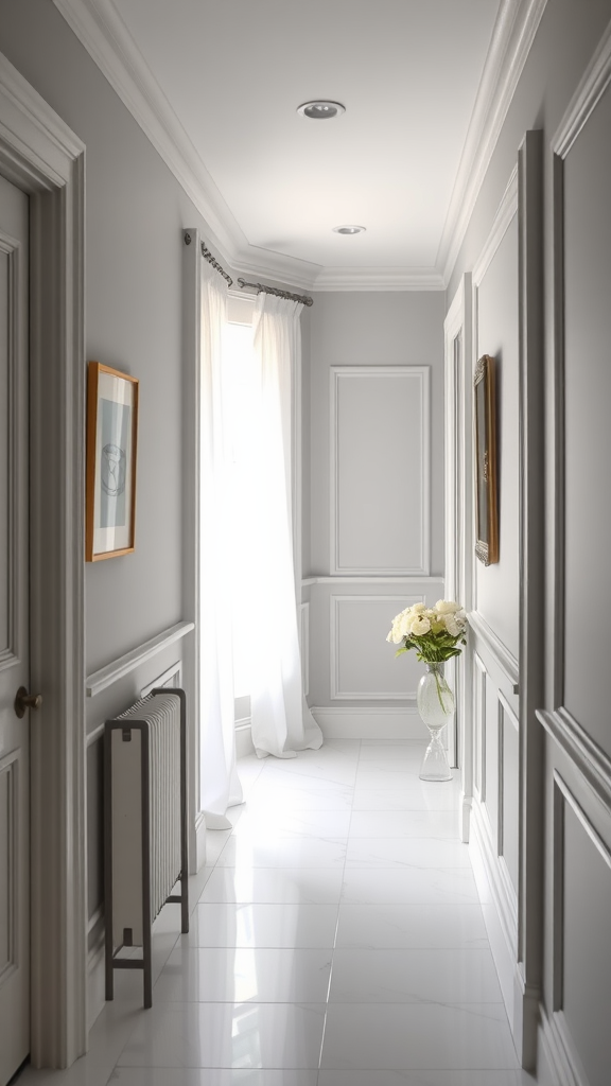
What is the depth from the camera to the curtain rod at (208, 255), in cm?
447.3
